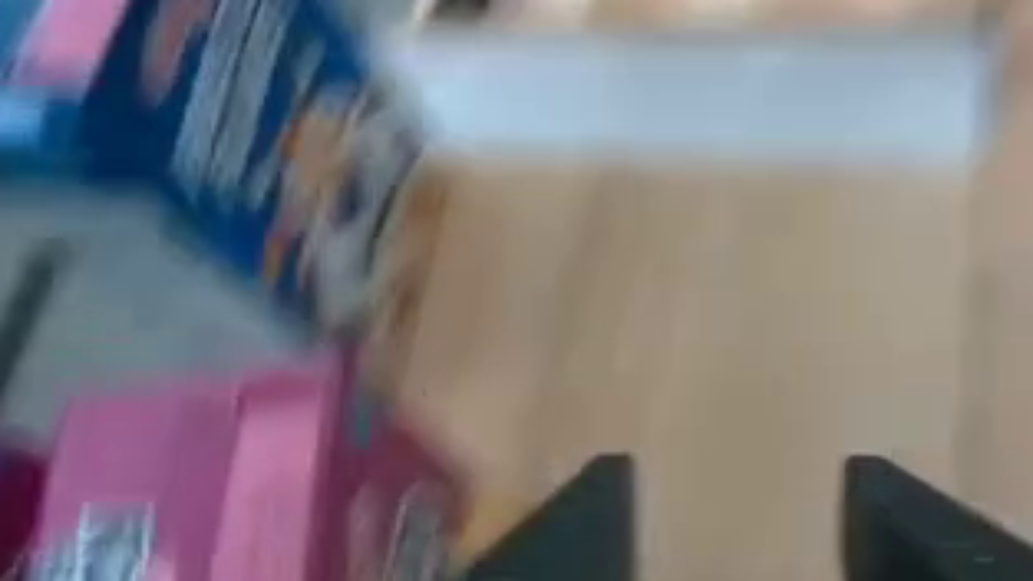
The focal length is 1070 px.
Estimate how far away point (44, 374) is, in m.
1.586
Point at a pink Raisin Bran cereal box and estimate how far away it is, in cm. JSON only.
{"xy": [255, 506], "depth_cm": 13.2}
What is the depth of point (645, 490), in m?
0.252
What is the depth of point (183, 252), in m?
0.204
